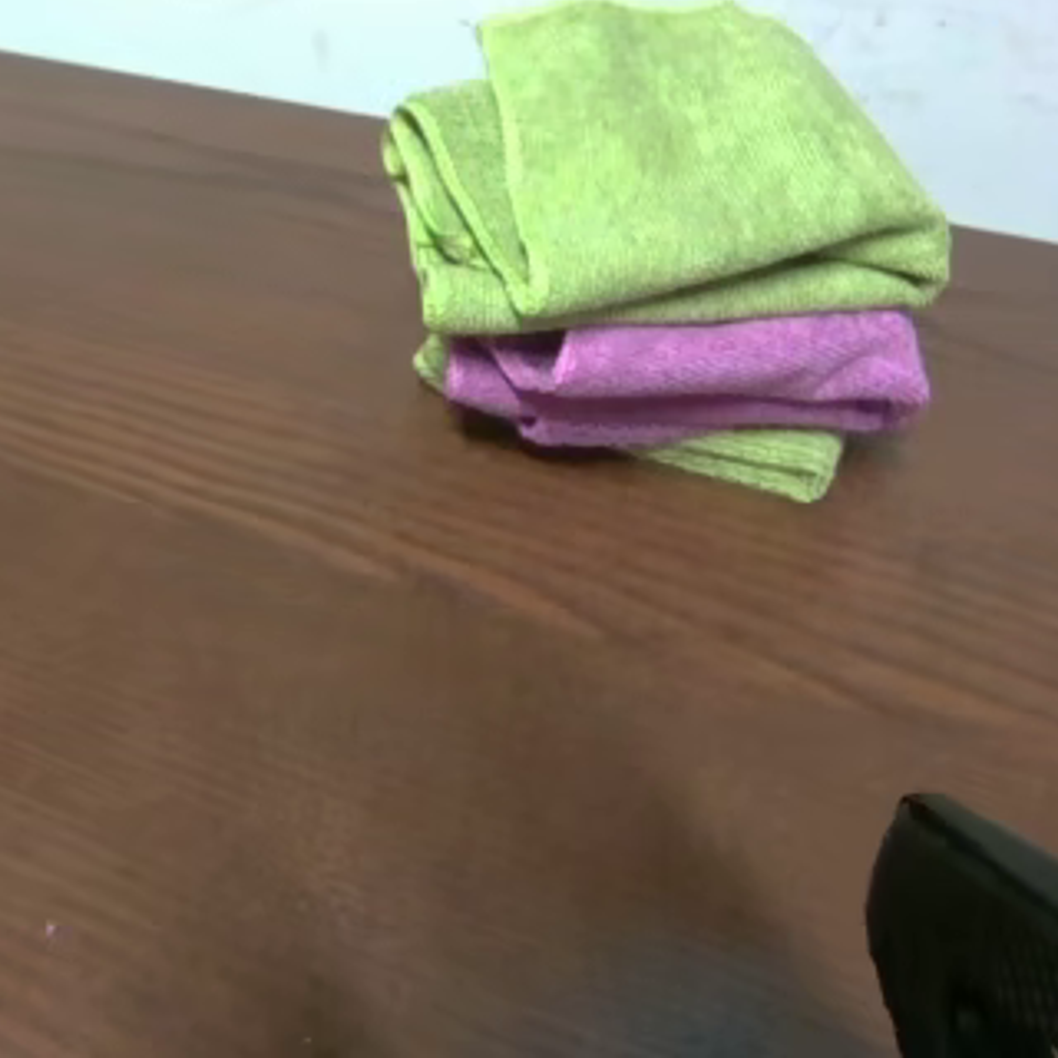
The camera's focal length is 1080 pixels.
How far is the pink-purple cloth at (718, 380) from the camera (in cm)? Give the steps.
Real span ≈ 14.8 cm
Endpoints: (447, 395), (920, 370)
Span in pixels = √((920 - 447)² + (395 - 370)²) = 474 px
Distance from the camera = focal length · real span / span in pixels = 1080 · 14.8 / 474 = 33.7 cm
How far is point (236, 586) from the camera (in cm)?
32.8
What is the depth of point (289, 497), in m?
0.36
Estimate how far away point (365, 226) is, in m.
0.52
